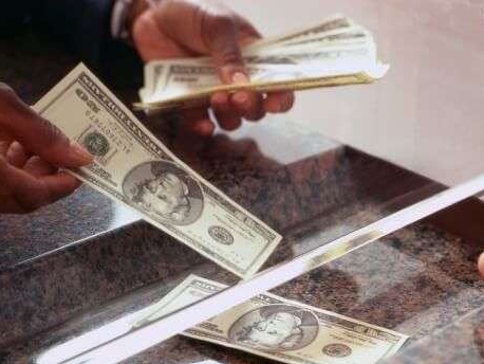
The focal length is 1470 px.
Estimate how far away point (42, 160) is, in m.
0.75
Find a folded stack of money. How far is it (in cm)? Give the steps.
Location: (271, 67)
Opposite edges: (140, 90), (376, 48)
Apparent span = √((376 - 140)² + (90 - 48)²) = 240 px
Real span ≈ 14.8 cm
Distance from the camera = focal length × real span / apparent span = 1470 × 14.8 / 240 = 90.7 cm
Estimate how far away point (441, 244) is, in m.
0.80
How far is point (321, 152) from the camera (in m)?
0.87
